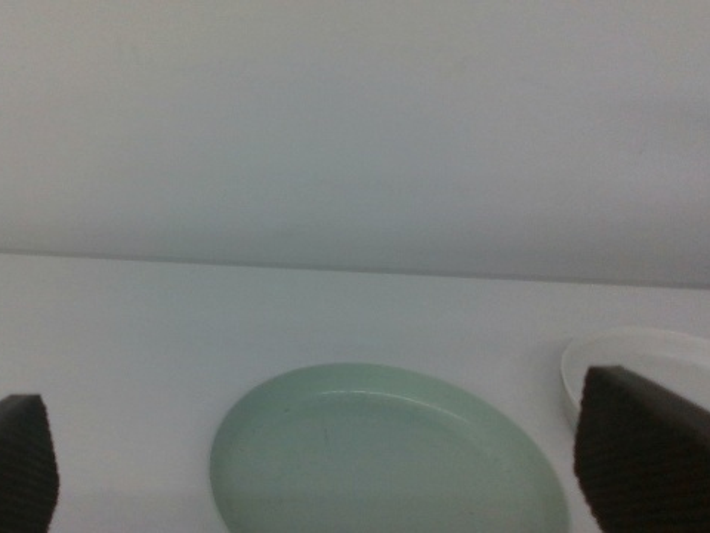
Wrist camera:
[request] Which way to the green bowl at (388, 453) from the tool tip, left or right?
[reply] Right
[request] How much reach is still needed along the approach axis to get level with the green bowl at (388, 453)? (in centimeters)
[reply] About 21.5 cm
